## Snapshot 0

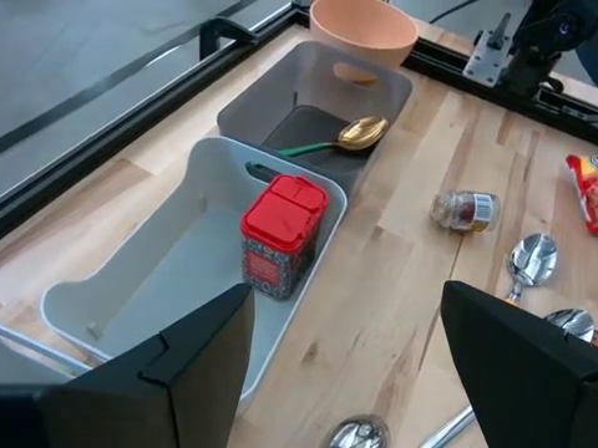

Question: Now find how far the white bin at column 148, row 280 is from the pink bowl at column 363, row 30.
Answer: 46.8 cm.

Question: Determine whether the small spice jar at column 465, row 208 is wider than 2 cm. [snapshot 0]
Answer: Yes.

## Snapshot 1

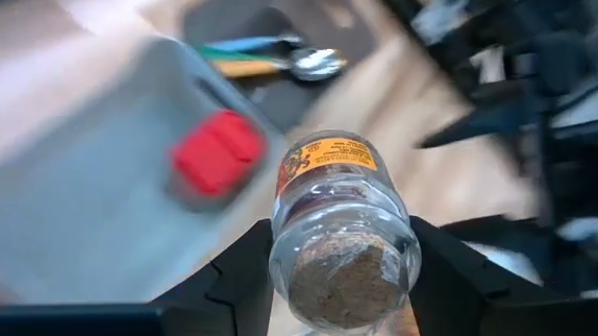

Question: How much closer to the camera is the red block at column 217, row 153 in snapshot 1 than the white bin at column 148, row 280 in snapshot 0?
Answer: 8.5 cm.

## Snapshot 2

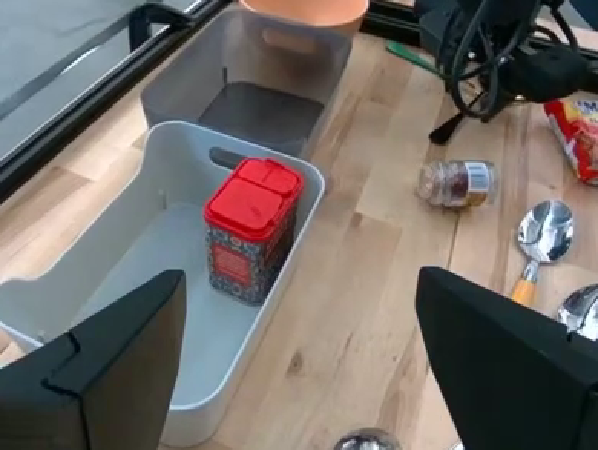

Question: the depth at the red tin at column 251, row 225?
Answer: 30.5 cm.

